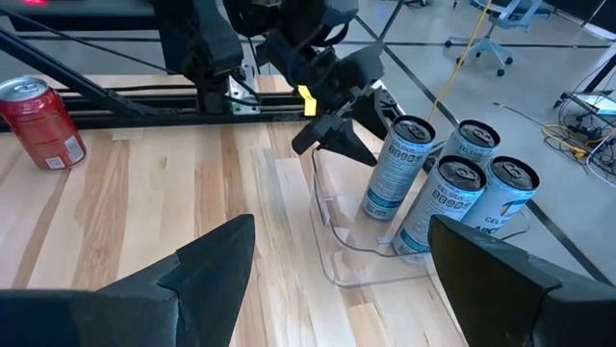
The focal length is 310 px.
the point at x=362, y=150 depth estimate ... 40.6 centimeters
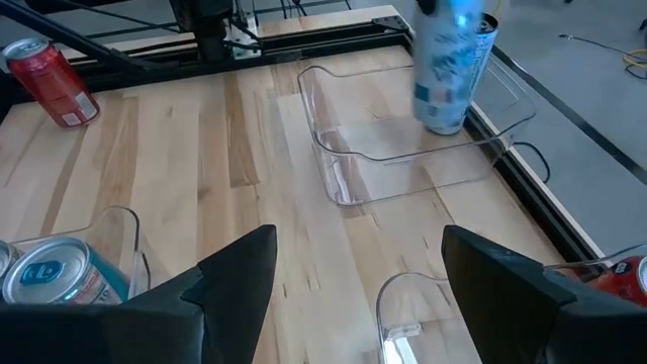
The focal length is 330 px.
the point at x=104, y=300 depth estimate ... 24.0 centimeters
